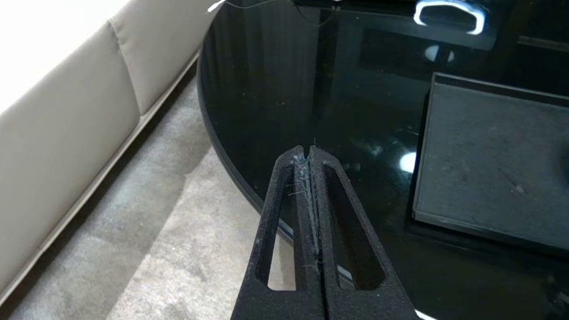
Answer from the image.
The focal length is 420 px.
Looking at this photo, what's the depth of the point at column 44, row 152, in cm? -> 71.9
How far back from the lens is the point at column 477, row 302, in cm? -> 37.3
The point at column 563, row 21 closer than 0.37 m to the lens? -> no
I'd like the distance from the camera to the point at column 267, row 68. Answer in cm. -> 62.6
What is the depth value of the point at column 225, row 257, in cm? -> 89.3
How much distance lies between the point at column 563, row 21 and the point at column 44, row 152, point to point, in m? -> 0.907
